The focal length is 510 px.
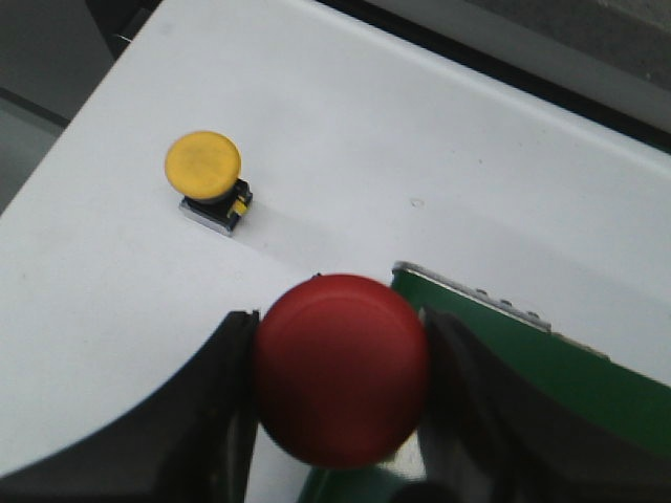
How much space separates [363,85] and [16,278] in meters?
0.257

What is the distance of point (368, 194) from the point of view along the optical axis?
34.6cm

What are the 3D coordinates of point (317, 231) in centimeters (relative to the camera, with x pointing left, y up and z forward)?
(1.3, -0.2, 33.5)

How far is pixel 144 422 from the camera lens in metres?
0.074

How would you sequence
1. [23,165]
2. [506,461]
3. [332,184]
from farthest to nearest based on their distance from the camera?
[23,165] > [332,184] > [506,461]

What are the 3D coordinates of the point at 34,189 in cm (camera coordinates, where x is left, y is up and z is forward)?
(19.1, 2.5, 32.8)

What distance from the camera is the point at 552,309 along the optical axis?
0.330m

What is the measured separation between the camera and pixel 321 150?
0.354 m

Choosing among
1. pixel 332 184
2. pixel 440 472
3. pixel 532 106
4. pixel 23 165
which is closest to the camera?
pixel 440 472

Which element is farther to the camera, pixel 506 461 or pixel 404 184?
pixel 404 184

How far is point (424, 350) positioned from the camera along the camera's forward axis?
0.110 metres

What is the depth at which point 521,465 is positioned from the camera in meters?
0.069

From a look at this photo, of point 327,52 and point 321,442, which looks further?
point 327,52

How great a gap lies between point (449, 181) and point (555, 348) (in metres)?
0.139

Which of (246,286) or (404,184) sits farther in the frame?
(404,184)

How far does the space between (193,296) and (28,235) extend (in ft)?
0.354

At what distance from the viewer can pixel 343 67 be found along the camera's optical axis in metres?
0.376

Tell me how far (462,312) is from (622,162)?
0.664ft

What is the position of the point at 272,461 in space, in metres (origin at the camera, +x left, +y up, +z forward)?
(0.036, -0.131, 0.290)

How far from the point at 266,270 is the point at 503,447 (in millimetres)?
260

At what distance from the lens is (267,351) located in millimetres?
108

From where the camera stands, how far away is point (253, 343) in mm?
111

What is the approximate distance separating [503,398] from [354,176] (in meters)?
0.275
